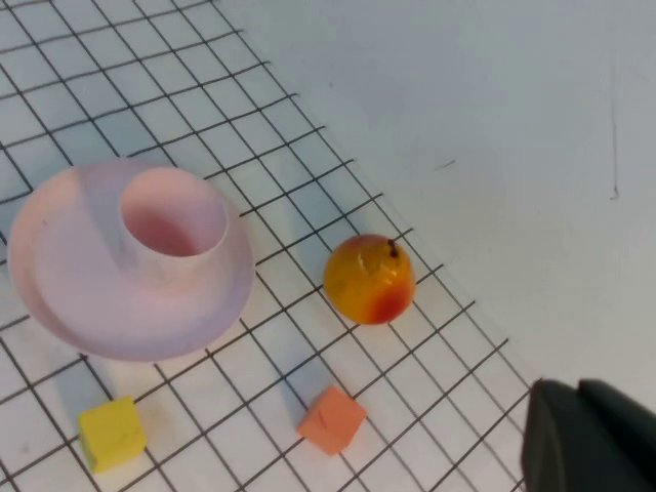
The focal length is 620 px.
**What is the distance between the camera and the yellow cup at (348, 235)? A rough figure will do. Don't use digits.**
not visible

**Give the pixel coordinates of a plate.**
(63, 267)

**Point to the cup.**
(173, 220)

**Please give distance of the spot at pixel (524, 113) from the spot at pixel (340, 409). A rough figure will do. Don't use digits.**
twenty-eight centimetres

